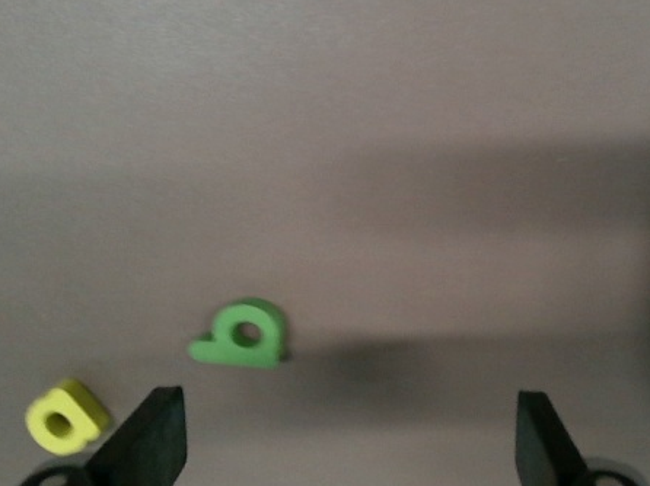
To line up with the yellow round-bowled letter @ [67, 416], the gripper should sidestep left.
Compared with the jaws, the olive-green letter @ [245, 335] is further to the left in the image.
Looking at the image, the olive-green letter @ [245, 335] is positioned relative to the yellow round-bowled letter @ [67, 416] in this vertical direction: up.
